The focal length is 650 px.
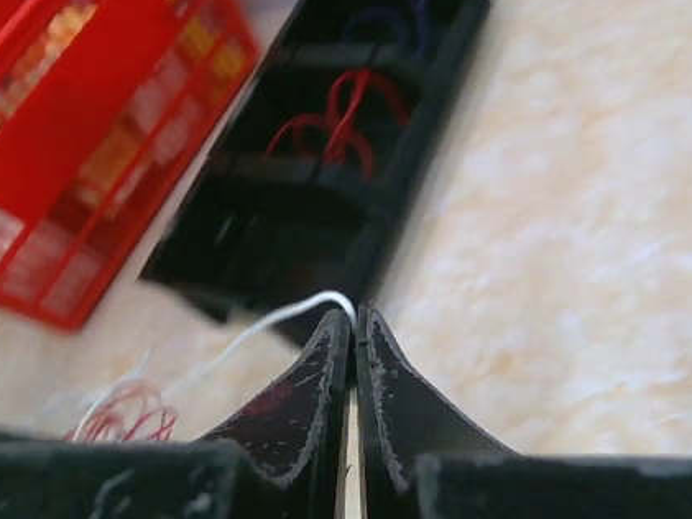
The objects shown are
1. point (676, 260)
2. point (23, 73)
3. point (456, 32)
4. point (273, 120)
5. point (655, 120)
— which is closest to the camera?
point (676, 260)

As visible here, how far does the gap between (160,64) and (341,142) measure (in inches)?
7.67

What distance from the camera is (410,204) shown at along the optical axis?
20.46 inches

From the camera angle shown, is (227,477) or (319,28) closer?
(227,477)

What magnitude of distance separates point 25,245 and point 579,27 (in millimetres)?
522

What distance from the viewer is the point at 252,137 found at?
591 mm

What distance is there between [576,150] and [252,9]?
0.502 meters

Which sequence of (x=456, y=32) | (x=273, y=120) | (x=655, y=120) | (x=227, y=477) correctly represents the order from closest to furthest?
(x=227, y=477)
(x=655, y=120)
(x=456, y=32)
(x=273, y=120)

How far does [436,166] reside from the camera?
1.800 ft

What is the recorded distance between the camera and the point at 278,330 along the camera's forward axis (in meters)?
0.519

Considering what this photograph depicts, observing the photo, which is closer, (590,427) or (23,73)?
(590,427)

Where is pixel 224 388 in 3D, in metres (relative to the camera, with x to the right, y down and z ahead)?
(-0.099, 0.105, 0.532)

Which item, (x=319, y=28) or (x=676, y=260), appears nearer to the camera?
(x=676, y=260)

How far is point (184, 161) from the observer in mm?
689

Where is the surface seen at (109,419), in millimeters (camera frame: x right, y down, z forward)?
(-205, 139, 571)

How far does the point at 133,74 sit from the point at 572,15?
40.8 cm

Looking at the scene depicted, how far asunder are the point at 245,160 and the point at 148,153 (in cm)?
15.8

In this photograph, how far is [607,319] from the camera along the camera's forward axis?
1.374 feet

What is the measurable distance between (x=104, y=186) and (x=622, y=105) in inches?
18.33

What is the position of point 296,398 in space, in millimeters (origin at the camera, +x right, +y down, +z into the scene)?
(-7, 20, 94)

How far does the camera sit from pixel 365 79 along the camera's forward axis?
0.547 metres

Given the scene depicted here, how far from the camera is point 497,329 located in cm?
45.0

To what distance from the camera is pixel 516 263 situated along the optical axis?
0.469m
